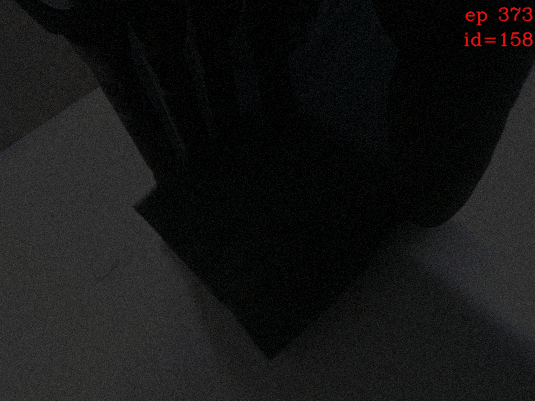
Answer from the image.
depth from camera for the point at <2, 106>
approximately 22.6 inches
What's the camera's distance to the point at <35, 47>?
approximately 22.1 inches
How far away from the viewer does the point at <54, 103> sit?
approximately 23.8 inches
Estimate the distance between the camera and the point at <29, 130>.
approximately 23.8 inches
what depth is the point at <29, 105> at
approximately 23.3 inches
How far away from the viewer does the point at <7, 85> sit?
approximately 22.3 inches
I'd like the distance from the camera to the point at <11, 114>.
approximately 23.1 inches
